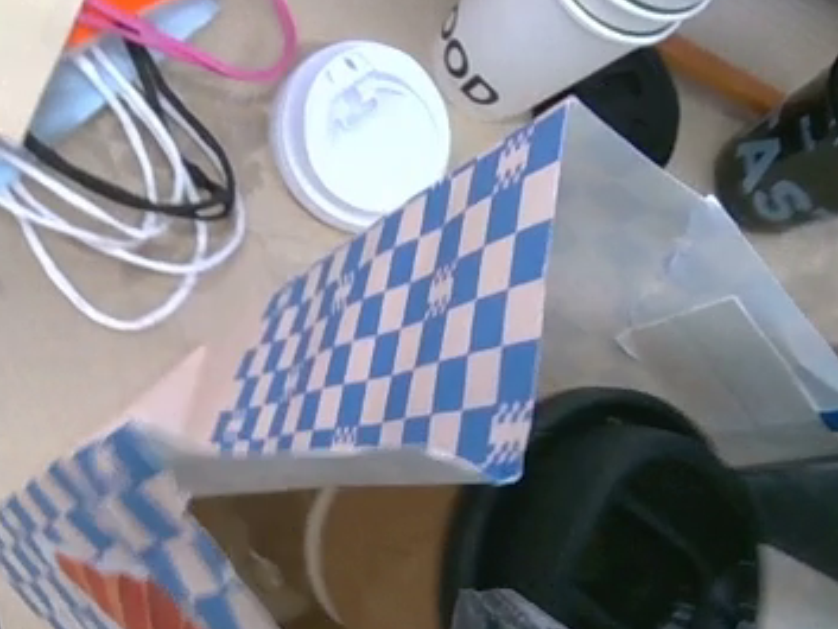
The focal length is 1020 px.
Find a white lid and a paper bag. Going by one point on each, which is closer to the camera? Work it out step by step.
White lid: at (362, 122), depth ≈ 47.8 cm
Paper bag: at (606, 290), depth ≈ 24.4 cm
Comparison: 24.4 < 47.8
Answer: paper bag
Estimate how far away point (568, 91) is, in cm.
53.7
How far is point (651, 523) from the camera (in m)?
0.220
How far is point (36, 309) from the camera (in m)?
0.434
